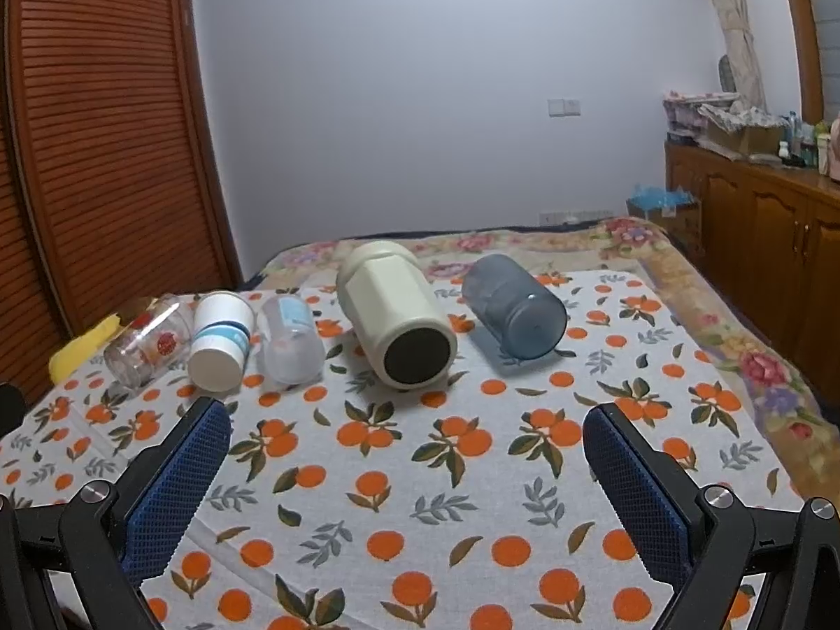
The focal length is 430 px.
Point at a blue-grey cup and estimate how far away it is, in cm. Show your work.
Position in the image: (513, 305)
Opposite edges: (490, 333), (536, 279)
Apparent size = sqrt((536 - 490)**2 + (333 - 279)**2) = 71 px
Physical size ~ 6.2 cm
Distance from the camera = focal length * physical size / apparent size = 430 * 6.2 / 71 = 37.5 cm
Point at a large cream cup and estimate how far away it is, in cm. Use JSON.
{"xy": [396, 315], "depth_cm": 32.4}
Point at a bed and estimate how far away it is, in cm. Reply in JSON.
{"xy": [566, 249], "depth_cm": 133.5}
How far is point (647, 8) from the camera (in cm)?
174.6
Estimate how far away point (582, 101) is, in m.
2.02
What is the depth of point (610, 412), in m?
0.10
